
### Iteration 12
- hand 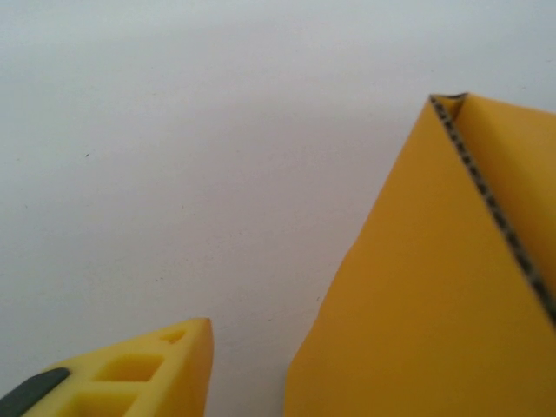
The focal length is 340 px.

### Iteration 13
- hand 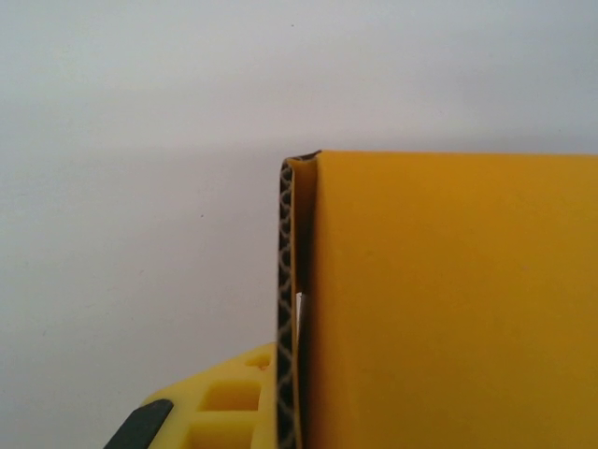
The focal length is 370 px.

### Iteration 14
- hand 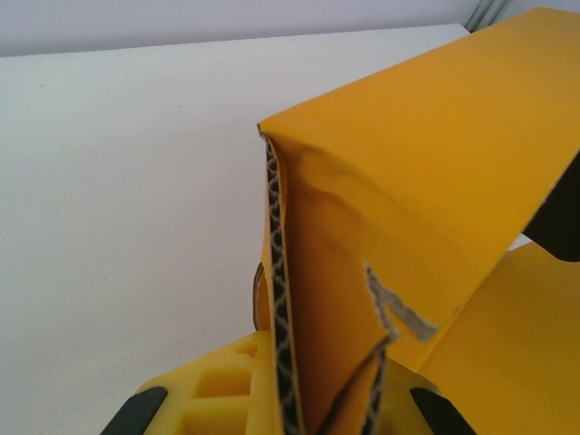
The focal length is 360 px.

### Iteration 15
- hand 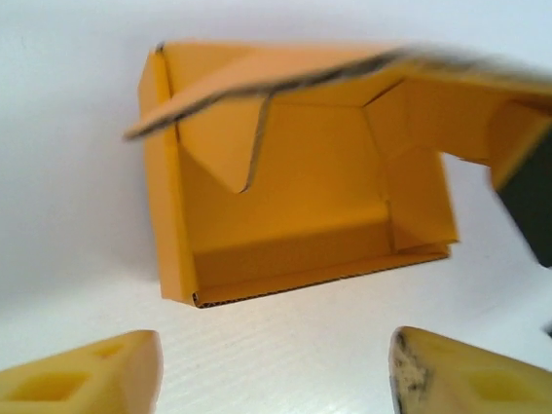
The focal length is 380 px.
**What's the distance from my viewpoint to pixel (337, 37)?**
26.3 cm

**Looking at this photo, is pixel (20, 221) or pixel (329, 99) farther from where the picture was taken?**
Pixel (329, 99)

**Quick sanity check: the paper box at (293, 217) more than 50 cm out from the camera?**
No

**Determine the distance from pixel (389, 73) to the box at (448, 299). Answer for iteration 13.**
27.8 cm

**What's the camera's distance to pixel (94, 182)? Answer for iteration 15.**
18.7 cm

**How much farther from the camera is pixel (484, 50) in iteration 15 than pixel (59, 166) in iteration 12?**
17.8 cm

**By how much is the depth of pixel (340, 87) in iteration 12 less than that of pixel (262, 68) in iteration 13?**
11.4 cm

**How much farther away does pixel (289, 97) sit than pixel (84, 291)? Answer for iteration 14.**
16.4 cm

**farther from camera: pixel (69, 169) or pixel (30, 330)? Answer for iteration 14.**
Pixel (69, 169)

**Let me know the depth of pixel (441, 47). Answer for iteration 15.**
29.6 cm

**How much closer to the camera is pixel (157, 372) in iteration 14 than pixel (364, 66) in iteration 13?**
6.7 cm

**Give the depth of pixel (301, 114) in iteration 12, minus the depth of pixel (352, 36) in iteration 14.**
-36.3 cm

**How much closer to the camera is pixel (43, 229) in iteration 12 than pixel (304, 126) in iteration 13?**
13.0 cm

